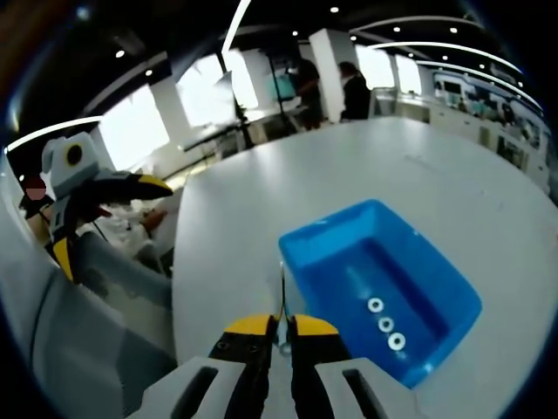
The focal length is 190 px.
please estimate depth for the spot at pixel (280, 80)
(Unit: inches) About 56.7 in
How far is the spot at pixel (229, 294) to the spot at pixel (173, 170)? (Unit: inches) About 167.5 in
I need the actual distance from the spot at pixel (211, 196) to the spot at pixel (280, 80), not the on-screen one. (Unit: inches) About 66.8 in
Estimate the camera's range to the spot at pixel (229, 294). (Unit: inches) About 8.1 in
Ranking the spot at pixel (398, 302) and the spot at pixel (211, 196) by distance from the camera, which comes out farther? The spot at pixel (211, 196)
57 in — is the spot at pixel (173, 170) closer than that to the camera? Nope
